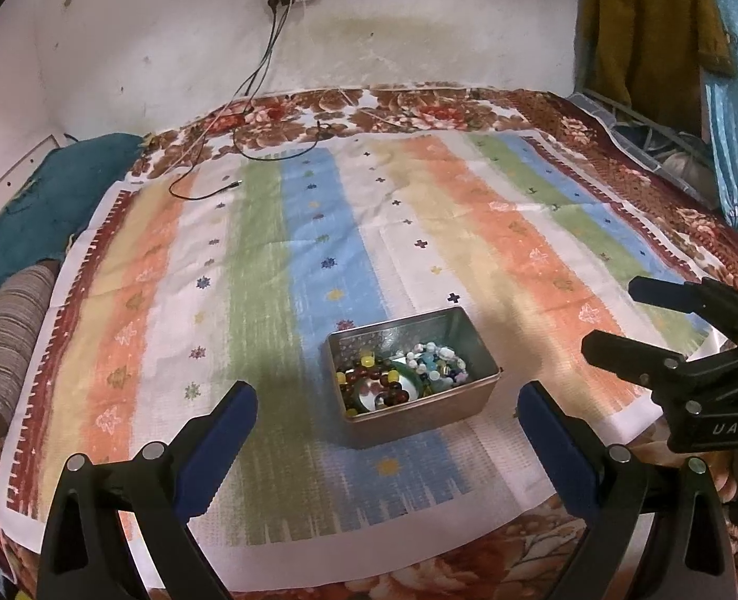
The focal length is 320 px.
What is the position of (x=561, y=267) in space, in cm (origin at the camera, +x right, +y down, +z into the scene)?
(30.8, -5.2, 45.2)

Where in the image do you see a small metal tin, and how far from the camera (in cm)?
(423,414), 26.4 cm

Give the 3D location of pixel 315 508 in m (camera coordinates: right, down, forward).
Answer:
(-0.049, 0.179, 0.234)

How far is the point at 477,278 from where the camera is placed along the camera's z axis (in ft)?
1.414

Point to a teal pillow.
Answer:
(39, 211)

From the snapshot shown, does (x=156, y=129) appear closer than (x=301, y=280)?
No

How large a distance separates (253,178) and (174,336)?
0.422m

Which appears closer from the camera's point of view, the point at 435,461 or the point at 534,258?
the point at 435,461

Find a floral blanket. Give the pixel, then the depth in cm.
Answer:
(486,102), 91.8 cm

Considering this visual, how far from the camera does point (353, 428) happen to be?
25.1 cm

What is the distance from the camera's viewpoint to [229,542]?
203mm

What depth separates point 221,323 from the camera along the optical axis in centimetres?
37.9

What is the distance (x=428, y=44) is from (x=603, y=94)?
754mm

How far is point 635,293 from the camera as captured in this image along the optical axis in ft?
0.556

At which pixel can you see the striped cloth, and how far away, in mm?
(433, 243), 481 mm

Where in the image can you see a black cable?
(229, 186)

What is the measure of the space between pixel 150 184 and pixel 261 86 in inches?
18.98

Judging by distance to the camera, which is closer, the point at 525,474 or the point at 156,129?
the point at 525,474

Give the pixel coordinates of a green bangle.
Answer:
(412, 378)

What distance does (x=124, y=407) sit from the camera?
0.288m

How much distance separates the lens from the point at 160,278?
43.7 cm

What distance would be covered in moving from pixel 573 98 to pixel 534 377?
1.327 meters

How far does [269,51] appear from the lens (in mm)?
753
